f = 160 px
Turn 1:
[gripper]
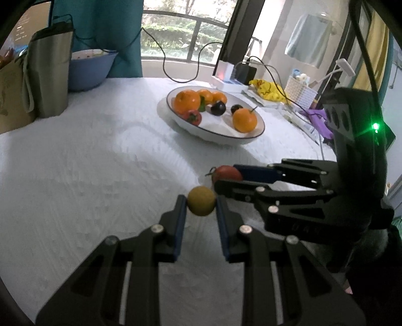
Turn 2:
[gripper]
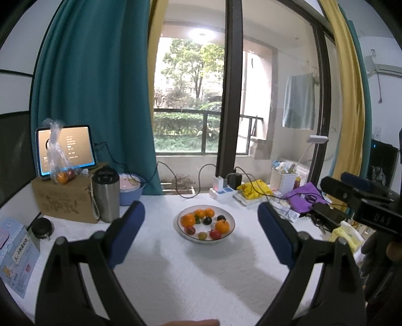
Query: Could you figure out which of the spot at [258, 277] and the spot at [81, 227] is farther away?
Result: the spot at [81, 227]
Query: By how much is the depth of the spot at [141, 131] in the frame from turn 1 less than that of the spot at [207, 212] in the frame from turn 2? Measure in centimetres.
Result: 29.2 centimeters
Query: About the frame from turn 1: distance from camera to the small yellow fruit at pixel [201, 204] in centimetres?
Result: 11.2 centimeters
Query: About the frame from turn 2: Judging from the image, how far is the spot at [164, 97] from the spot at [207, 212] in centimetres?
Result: 57.0 centimeters
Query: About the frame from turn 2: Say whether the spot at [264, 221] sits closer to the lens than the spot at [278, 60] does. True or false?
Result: true
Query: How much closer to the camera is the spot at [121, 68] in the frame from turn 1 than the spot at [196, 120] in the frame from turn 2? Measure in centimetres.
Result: 49.1 centimeters
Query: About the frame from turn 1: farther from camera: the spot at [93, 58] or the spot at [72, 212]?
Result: the spot at [93, 58]
